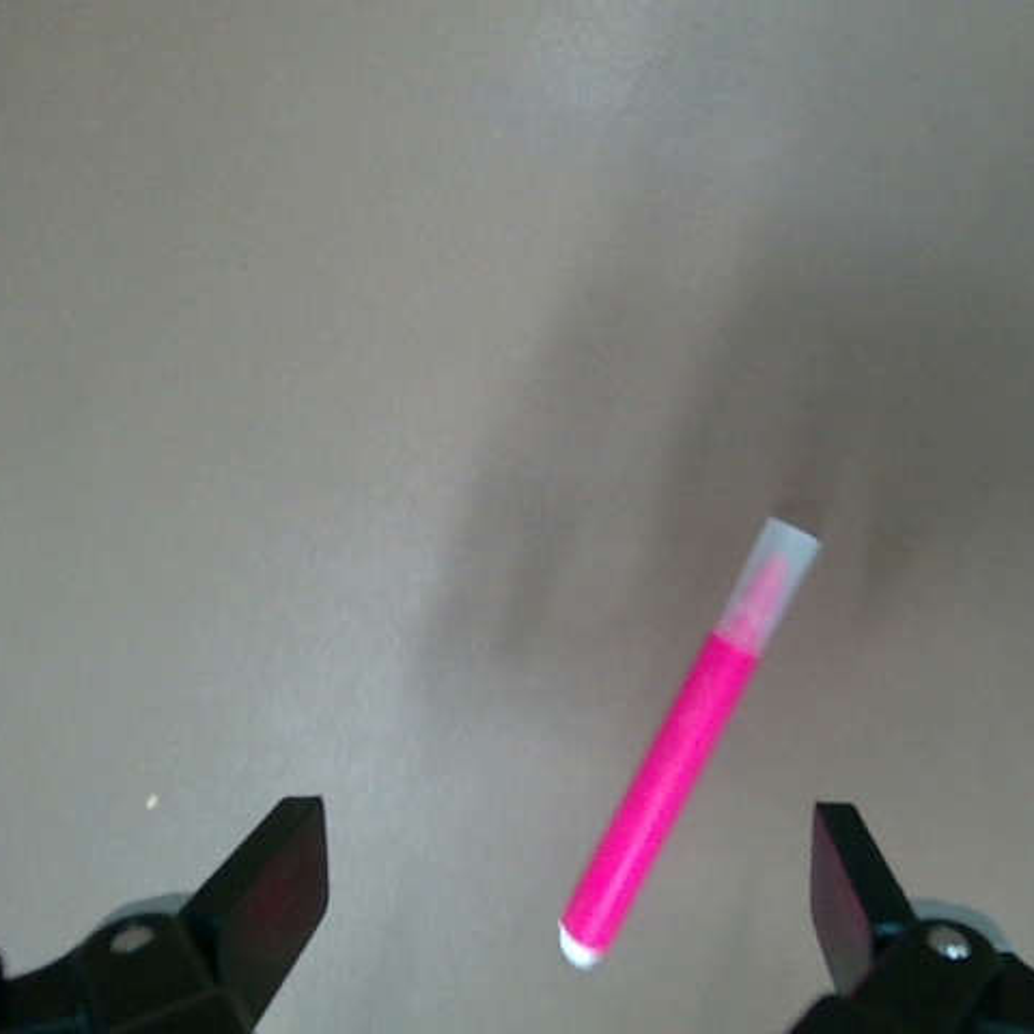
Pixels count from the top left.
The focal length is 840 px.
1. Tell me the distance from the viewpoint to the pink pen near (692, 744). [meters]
0.232 m or so.
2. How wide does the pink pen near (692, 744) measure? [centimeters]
1.6 cm, roughly.
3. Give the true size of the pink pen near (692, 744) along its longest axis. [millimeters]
139 mm.
